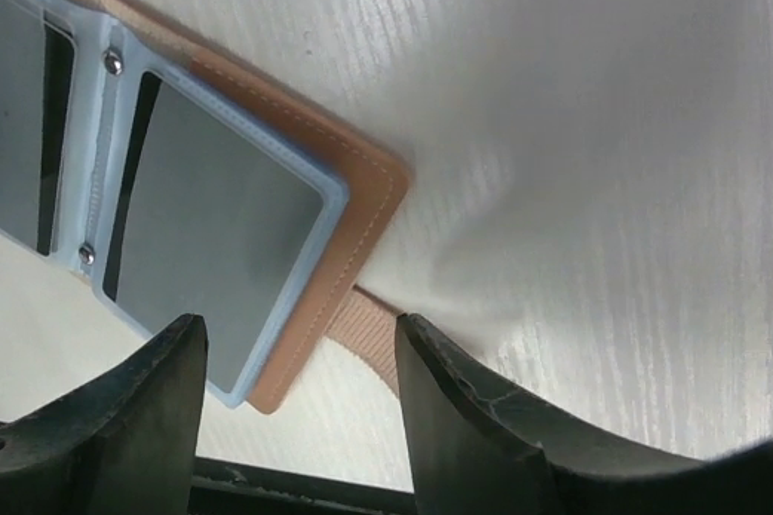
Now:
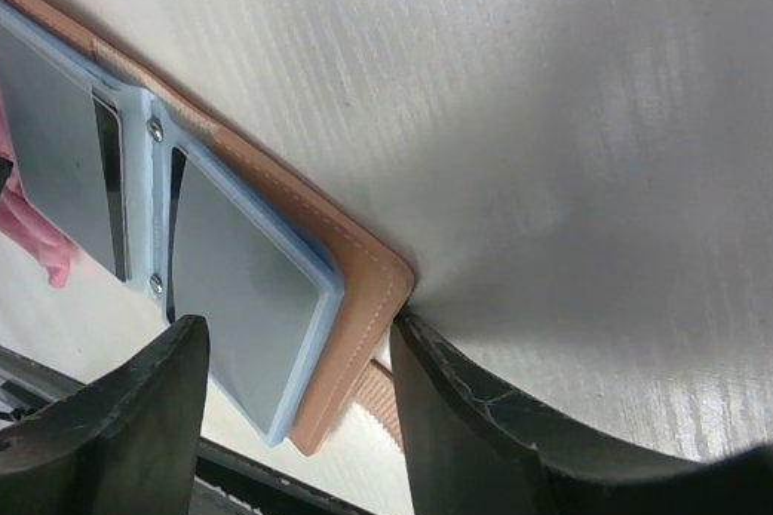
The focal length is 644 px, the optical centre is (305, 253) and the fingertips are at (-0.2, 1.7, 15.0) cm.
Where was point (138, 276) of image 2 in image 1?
[65, 247]
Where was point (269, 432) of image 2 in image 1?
[232, 391]
